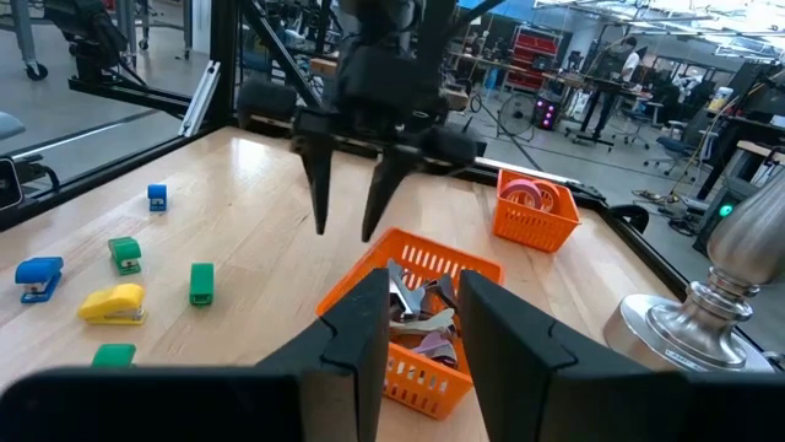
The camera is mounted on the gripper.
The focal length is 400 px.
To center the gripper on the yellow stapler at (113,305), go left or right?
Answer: left
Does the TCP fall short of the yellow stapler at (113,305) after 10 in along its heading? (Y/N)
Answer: N
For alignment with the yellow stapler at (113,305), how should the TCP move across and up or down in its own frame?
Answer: 7.9 in left and 3.7 in down
